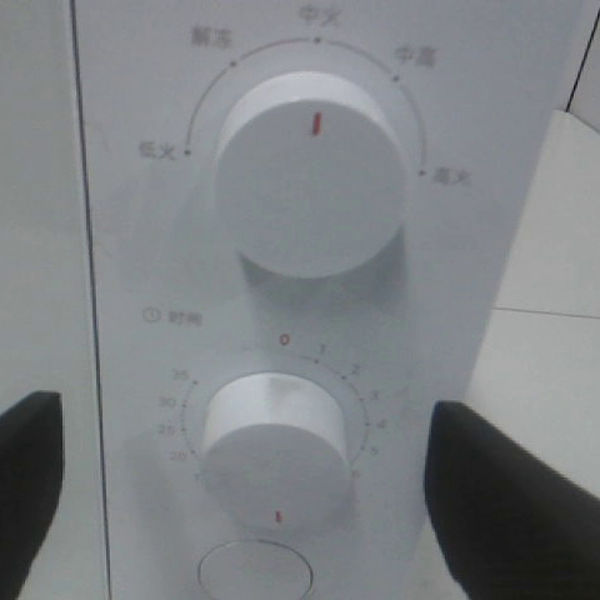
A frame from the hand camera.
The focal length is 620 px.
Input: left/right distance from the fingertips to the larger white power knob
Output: 1.1 centimetres right
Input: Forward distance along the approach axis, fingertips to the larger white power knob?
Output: 1.1 centimetres
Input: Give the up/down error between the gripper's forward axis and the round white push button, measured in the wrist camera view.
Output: 8.1 centimetres down
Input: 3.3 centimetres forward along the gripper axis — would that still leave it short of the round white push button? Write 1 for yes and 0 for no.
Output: 1
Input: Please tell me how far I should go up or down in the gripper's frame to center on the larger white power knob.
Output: 4.9 centimetres up
